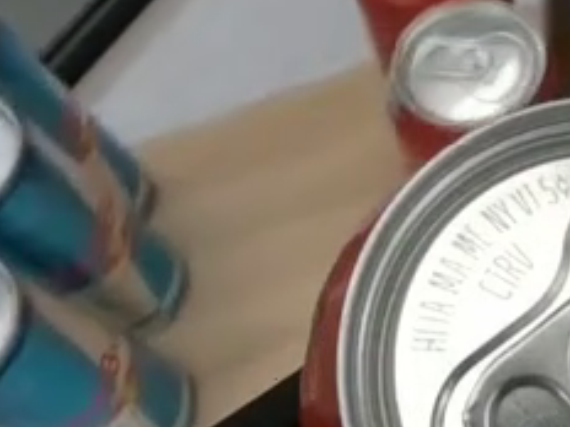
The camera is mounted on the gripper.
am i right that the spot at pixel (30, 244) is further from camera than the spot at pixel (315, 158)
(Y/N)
N
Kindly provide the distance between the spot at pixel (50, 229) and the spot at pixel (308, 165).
14.5 cm
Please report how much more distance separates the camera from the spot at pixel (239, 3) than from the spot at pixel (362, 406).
47.5 cm
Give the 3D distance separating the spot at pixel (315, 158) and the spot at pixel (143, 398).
15.4 cm
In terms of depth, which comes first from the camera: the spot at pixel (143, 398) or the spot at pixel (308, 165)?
The spot at pixel (143, 398)
